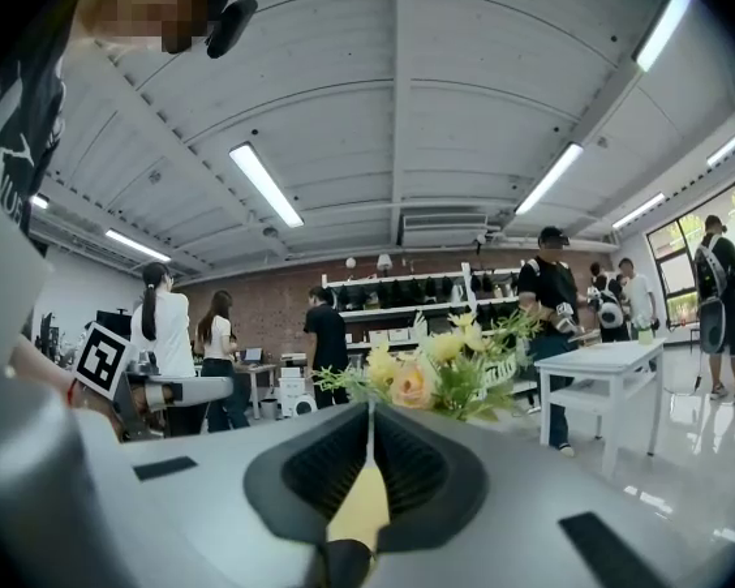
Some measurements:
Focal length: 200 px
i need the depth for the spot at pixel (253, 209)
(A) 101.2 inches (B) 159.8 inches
(A) 101.2 inches
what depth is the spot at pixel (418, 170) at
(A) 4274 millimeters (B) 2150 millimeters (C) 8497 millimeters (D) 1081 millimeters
(B) 2150 millimeters
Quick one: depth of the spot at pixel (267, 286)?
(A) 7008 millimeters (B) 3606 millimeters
(B) 3606 millimeters
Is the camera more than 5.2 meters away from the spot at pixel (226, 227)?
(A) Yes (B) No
(B) No
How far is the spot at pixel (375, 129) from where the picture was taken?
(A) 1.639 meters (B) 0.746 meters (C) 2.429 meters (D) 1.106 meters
(A) 1.639 meters
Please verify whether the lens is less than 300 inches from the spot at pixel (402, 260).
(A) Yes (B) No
(A) Yes
